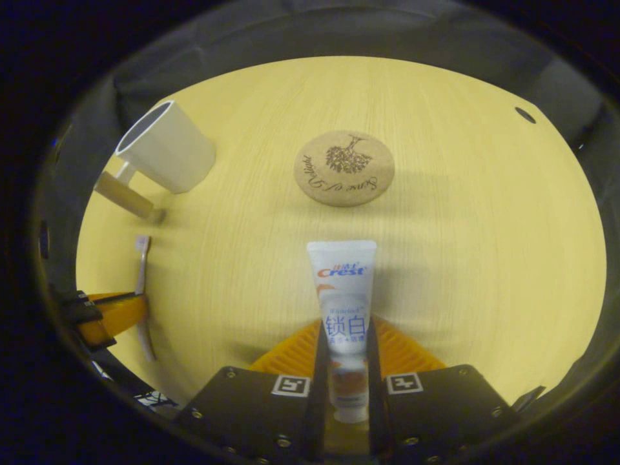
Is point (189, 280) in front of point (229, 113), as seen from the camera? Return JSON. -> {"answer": true}
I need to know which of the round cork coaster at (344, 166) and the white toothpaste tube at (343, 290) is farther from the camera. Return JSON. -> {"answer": "round cork coaster"}
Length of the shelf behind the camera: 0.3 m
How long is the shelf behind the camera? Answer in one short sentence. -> The shelf behind the camera is 0.3 m long.
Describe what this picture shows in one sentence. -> A gripper holds a tube of Crest toothpaste over a light wooden table that also has a round coaster with a tree design, a mug and a toothbrush on it.
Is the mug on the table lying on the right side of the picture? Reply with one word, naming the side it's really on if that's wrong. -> Left
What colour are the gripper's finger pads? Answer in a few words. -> Orange-yellow
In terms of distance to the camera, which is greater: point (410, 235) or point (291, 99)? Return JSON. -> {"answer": "point (291, 99)"}
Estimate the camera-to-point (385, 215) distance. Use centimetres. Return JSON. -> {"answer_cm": 15.9}
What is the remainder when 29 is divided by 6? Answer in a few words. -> The remainder is 5
